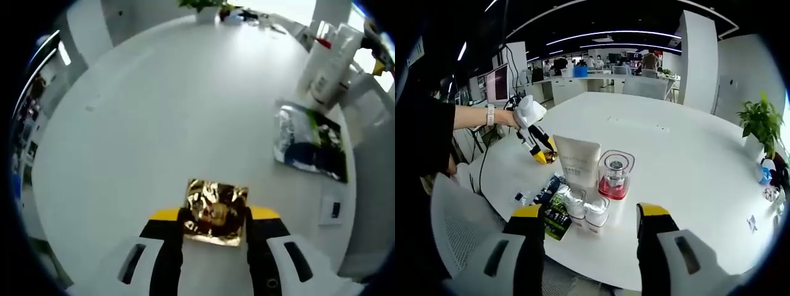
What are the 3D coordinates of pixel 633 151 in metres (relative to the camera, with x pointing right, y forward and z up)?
(0.136, 0.409, -0.011)

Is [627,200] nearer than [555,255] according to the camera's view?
No

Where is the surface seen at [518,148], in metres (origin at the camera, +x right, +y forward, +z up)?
(-0.298, 0.471, 0.002)

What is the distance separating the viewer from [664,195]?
26.2cm

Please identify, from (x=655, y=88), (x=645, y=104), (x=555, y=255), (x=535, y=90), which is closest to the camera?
(x=555, y=255)

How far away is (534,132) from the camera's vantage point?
0.386 meters

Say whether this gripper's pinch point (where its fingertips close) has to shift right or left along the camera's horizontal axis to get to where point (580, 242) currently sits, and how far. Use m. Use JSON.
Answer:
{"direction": "left", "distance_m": 0.032}

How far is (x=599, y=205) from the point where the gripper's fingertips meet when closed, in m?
0.025

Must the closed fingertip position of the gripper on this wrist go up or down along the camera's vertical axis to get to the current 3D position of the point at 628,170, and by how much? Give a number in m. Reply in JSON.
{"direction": "up", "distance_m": 0.031}

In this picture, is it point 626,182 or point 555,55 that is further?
point 555,55

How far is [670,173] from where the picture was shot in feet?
1.033

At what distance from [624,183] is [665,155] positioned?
1.017 feet

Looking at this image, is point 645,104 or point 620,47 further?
point 620,47

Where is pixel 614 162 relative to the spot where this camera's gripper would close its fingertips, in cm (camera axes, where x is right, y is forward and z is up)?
(1.5, 1.6, 3.9)

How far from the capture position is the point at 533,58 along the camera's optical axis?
4272 millimetres

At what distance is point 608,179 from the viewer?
146 millimetres

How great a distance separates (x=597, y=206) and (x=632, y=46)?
6.085 metres

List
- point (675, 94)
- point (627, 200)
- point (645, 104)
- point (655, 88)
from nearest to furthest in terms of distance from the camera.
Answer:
point (627, 200) → point (645, 104) → point (655, 88) → point (675, 94)

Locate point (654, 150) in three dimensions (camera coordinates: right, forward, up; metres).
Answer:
(0.213, 0.403, -0.009)

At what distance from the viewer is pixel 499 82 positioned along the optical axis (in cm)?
52.7

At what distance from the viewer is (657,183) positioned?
29.6 cm

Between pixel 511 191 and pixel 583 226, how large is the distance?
237mm

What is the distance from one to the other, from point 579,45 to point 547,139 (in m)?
5.967

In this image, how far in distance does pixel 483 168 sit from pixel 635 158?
56.2 cm

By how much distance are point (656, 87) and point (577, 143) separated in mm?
1160

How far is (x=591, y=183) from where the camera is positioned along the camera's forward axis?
16.1 cm

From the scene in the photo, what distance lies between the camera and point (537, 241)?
62mm
